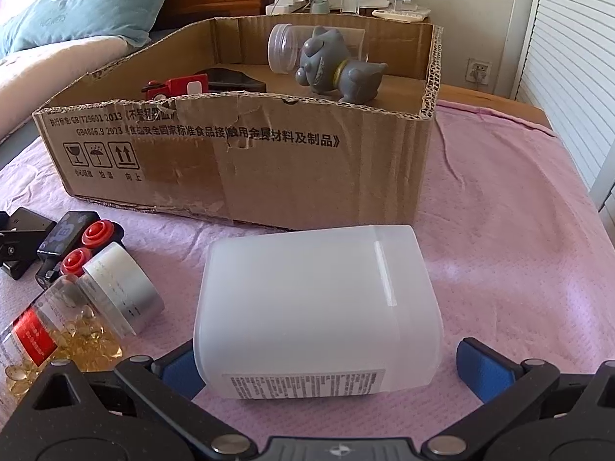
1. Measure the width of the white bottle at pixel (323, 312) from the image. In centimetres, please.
7.3 centimeters
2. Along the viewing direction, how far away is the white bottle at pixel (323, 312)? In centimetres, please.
11.2 centimeters
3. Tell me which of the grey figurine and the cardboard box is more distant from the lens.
the grey figurine
